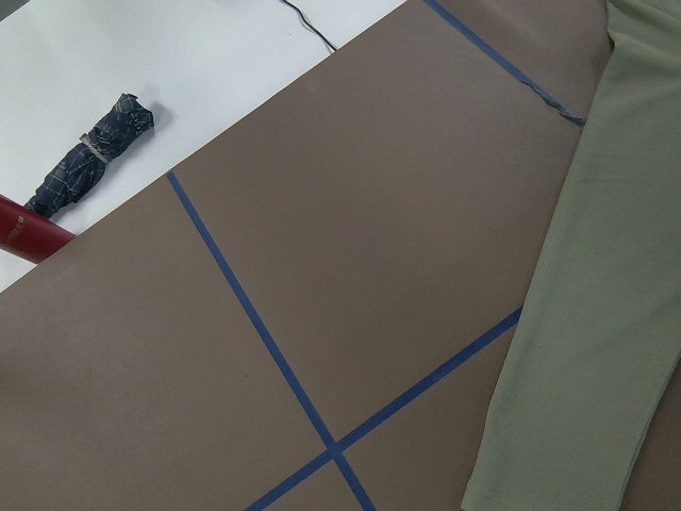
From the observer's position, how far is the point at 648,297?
45.0 cm

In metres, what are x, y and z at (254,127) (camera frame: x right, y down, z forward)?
(-0.110, -0.167, 0.629)

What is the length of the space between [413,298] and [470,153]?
0.176 metres

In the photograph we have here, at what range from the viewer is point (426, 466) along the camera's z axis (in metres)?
0.446

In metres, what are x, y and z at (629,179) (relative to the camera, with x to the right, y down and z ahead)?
(0.288, -0.079, 0.494)

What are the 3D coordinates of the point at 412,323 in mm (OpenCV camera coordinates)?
(71, 65, 494)

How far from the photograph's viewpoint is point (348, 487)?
454 millimetres

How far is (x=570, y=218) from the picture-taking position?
49.4cm

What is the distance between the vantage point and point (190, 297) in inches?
22.13

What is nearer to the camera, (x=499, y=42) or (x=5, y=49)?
(x=499, y=42)

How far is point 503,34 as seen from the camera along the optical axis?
1.935ft

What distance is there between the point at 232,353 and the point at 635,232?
42.1cm

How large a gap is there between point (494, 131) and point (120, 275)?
46.6cm

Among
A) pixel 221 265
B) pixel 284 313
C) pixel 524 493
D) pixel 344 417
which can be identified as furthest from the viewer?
pixel 221 265

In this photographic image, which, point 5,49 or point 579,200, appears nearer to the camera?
point 579,200

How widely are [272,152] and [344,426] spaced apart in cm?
33.2

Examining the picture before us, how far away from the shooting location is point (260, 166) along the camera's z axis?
606 millimetres

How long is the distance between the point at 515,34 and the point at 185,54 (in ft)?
1.782

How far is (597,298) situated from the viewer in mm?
461

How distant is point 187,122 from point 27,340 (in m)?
0.392

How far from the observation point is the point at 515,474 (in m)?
0.425

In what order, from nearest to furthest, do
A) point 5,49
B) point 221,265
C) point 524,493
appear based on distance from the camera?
point 524,493, point 221,265, point 5,49

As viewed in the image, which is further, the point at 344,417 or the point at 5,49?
the point at 5,49
